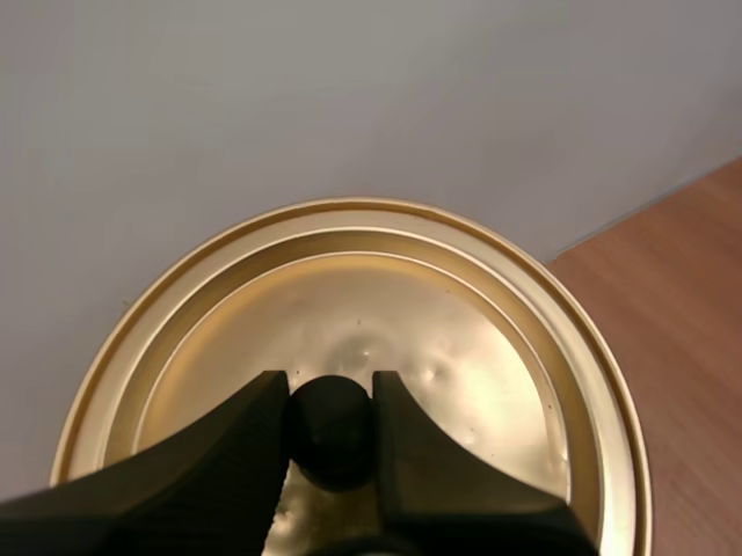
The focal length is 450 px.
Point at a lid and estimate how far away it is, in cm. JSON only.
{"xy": [354, 289], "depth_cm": 15.8}
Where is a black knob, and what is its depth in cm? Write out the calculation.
Pixel: (328, 417)
Edge pixels: (325, 375), (331, 490)
Size in the image = sqrt((331 - 325)^2 + (490 - 375)^2) = 115 px
Actual size: about 2.9 cm
Depth = focal length * actual size / size in the image = 450 * 2.9 / 115 = 11.3 cm
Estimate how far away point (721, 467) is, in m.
0.32
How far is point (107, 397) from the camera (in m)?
0.14
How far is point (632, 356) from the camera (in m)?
0.38
